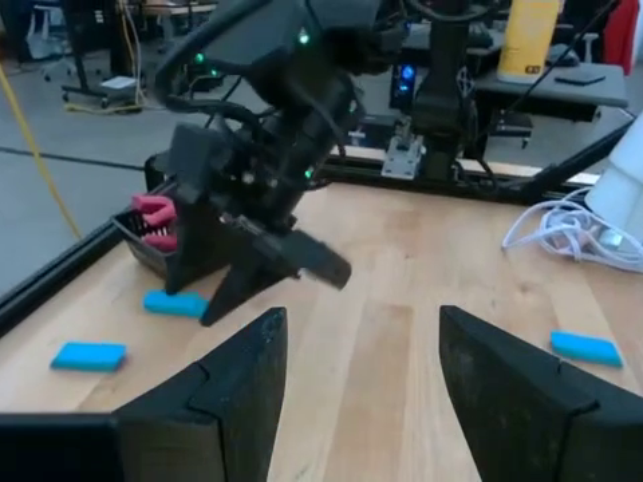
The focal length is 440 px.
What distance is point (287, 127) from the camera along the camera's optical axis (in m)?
0.305

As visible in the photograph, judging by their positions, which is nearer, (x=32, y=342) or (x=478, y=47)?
(x=32, y=342)

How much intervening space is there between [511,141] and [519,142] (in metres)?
0.060

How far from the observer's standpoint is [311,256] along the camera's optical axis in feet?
0.915

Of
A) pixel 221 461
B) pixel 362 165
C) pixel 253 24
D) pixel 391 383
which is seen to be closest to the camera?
pixel 221 461

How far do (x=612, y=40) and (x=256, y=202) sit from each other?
4.173m

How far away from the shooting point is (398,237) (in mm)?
546

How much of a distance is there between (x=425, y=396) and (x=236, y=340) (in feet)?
0.943

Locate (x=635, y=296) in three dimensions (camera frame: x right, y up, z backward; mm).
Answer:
(333, -59, -457)

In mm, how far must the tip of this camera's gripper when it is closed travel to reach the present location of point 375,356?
275

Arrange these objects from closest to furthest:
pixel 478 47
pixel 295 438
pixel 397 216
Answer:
pixel 295 438, pixel 397 216, pixel 478 47

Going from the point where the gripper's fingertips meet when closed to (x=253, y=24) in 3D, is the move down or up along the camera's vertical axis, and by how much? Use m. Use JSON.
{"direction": "up", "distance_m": 0.145}

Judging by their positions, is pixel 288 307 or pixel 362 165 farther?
pixel 362 165

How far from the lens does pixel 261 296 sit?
0.436 metres

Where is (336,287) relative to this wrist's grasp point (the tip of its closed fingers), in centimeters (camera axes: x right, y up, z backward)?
(0.1, -1.2, -19.8)

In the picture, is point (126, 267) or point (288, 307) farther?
point (126, 267)

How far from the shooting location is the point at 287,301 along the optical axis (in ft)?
1.409

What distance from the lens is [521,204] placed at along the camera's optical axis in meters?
0.639

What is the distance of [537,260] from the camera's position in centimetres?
51.3

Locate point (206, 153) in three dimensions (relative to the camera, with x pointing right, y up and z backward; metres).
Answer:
(-0.069, 0.053, -0.262)

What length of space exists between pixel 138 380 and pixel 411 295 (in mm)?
265

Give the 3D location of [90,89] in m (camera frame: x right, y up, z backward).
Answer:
(-2.317, 1.524, -4.320)

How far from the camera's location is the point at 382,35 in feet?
0.963

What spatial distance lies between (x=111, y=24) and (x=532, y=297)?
16.765 ft

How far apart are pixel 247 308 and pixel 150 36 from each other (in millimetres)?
5212

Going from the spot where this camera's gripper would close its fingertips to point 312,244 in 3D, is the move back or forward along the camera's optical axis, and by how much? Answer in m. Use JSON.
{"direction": "forward", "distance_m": 0.175}

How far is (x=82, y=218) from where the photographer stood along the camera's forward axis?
236.6 cm
